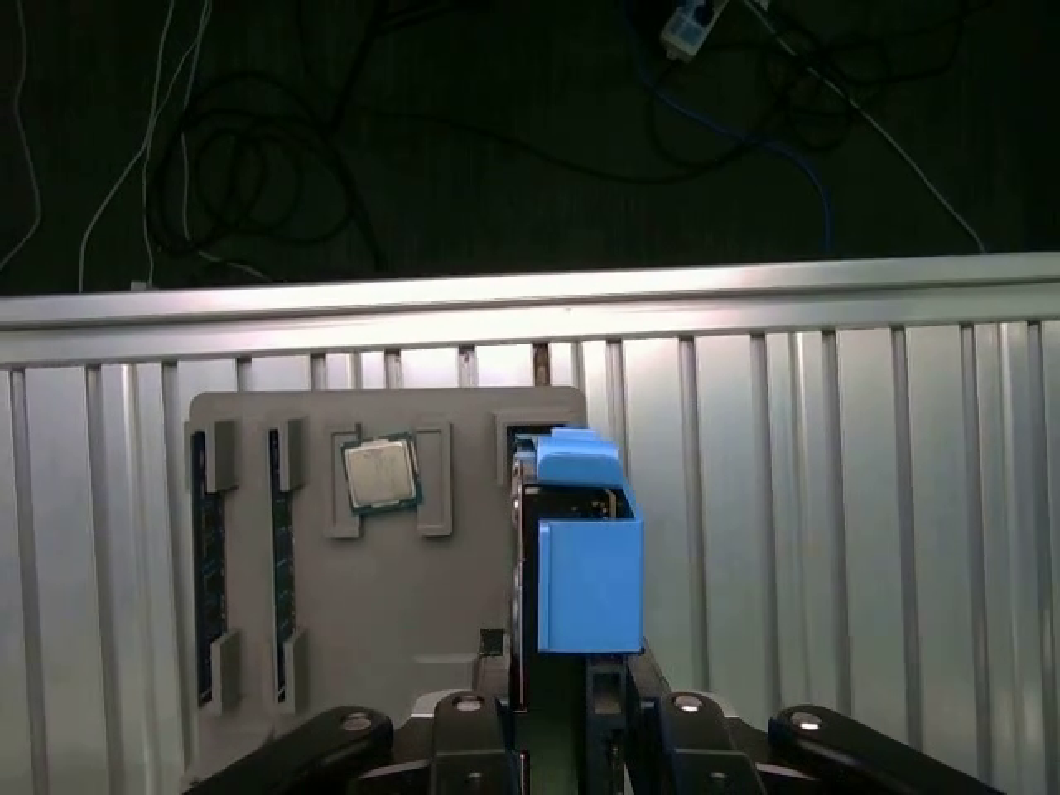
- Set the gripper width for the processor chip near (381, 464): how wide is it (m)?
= 0.035
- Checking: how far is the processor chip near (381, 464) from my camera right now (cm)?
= 33.1
